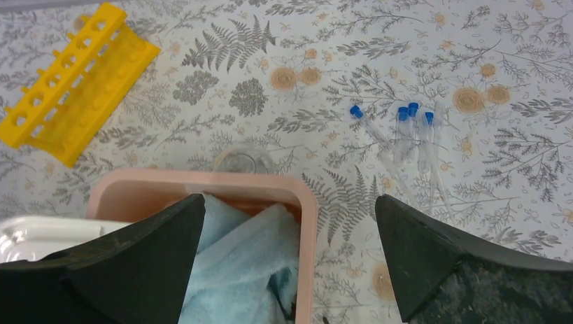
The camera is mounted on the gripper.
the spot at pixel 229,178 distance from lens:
273 mm
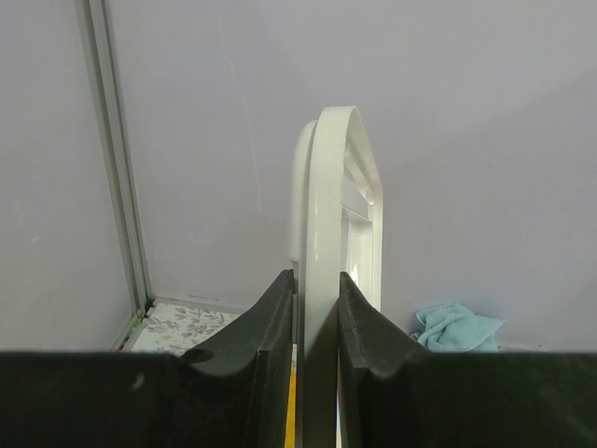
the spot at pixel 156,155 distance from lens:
667 mm
